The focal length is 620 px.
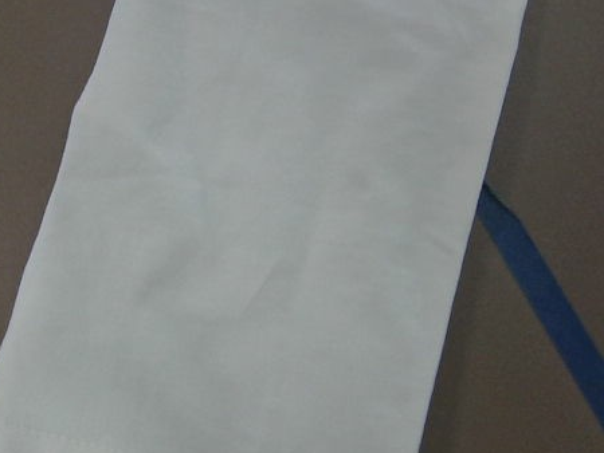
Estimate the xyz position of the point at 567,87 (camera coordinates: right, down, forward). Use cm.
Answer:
(8.0, -4.2, 19.3)

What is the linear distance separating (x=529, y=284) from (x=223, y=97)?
105 millimetres

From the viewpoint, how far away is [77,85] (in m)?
0.19

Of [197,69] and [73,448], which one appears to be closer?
[73,448]

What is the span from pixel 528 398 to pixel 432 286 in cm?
3.9

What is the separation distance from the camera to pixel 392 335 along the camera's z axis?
0.577 feet

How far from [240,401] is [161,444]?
24 millimetres

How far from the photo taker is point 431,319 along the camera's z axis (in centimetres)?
17.7

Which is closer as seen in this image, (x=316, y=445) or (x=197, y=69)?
(x=316, y=445)

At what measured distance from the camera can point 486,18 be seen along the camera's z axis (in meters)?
0.20

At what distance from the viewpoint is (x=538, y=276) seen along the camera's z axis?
0.18 m

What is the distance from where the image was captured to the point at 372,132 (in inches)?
7.40

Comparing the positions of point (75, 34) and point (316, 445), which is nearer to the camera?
point (316, 445)

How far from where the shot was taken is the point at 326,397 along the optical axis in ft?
0.57

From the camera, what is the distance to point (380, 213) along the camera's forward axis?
7.19 inches

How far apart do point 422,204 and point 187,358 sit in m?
0.08

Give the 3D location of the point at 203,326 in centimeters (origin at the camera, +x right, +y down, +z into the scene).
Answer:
(-2.8, 2.8, 17.7)

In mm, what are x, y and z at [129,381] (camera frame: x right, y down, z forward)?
(-48, 43, 174)

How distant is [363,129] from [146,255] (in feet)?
0.24

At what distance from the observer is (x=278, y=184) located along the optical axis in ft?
0.61
